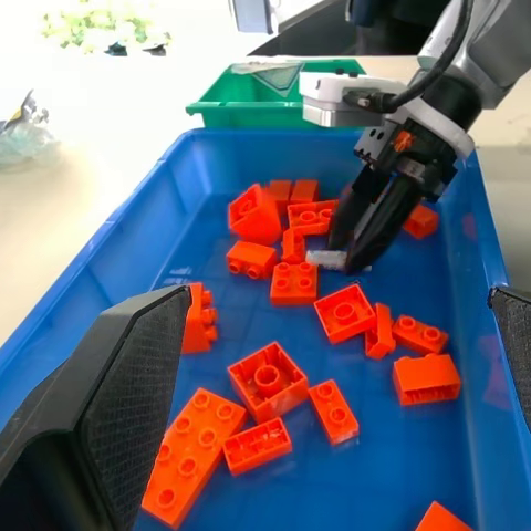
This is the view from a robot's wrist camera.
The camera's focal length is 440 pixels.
The long orange toy brick @ (341, 426), length end to end?
30mm
I'd like to know the width of the long orange toy brick @ (341, 426).
15mm
